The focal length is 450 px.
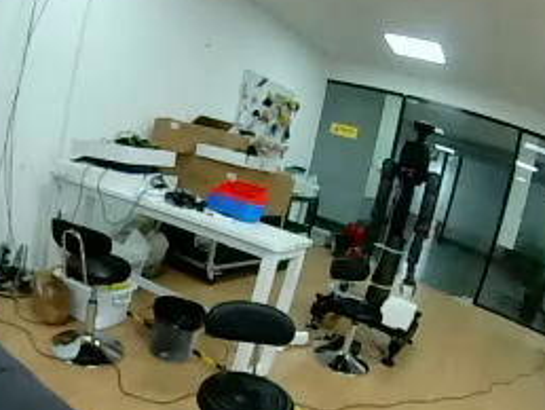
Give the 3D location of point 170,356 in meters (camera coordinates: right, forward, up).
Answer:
(-0.474, 1.960, -0.704)

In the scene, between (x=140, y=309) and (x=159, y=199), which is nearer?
(x=159, y=199)

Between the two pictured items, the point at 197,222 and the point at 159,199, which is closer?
the point at 197,222

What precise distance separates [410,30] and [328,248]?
8.547 feet

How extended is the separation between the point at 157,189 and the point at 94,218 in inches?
29.28

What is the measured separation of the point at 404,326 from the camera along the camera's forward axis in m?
2.596

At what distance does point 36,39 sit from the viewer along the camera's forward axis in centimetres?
217.5

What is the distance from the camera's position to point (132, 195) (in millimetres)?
2056

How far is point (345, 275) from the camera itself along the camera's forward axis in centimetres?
252.9

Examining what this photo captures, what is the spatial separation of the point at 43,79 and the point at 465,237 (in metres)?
4.086

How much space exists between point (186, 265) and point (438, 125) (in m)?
3.110

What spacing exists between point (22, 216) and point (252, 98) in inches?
92.46

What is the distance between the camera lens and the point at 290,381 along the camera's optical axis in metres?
2.072

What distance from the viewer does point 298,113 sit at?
479.2 centimetres

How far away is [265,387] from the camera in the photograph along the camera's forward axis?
1322mm

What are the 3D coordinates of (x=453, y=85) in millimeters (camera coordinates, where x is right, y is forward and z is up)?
(1970, 4445, 1351)

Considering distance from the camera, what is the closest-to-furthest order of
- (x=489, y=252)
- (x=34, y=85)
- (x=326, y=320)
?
(x=34, y=85) → (x=326, y=320) → (x=489, y=252)

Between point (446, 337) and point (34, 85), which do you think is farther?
point (446, 337)

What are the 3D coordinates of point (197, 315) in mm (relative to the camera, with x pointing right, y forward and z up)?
(-345, 1995, -512)

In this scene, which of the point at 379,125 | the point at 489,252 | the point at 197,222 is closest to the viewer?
the point at 197,222

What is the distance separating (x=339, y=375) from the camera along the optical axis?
88.77 inches

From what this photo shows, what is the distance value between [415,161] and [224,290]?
5.083 ft

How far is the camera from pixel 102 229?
270.6 cm
